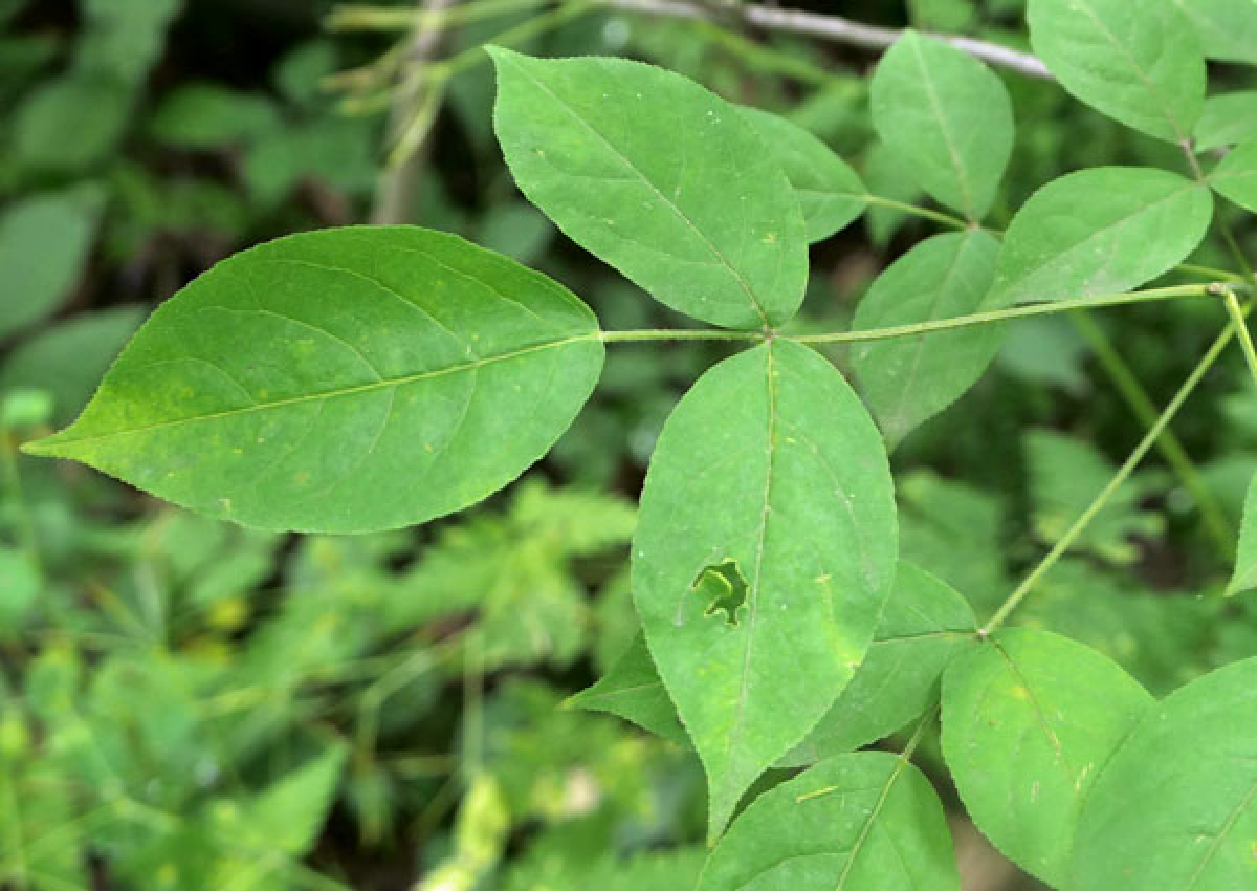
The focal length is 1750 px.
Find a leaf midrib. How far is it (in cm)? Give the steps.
Pixel: (306, 399)
Endpoints: (30, 449), (596, 336)
Size in the image = sqrt((596 - 30)^2 + (449 - 336)^2) = 577 px
True size ≈ 6.9 cm
Depth = focal length * true size / size in the image = 1750 * 6.9 / 577 = 20.9 cm
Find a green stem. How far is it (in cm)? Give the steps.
Pixel: (920, 326)
Endpoints: (606, 342), (1218, 292)
Size in the image = sqrt((1218 - 606)^2 + (342 - 292)^2) = 614 px
True size ≈ 8.1 cm
Depth = focal length * true size / size in the image = 1750 * 8.1 / 614 = 23.1 cm
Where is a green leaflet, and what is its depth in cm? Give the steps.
Pixel: (342, 382)
Endpoints: (32, 445), (598, 344)
Size in the image = sqrt((598 - 32)^2 + (445 - 344)^2) = 575 px
True size ≈ 7.1 cm
Depth = focal length * true size / size in the image = 1750 * 7.1 / 575 = 21.6 cm
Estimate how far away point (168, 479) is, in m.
0.212
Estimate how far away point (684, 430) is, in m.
0.216
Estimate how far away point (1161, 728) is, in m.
0.210
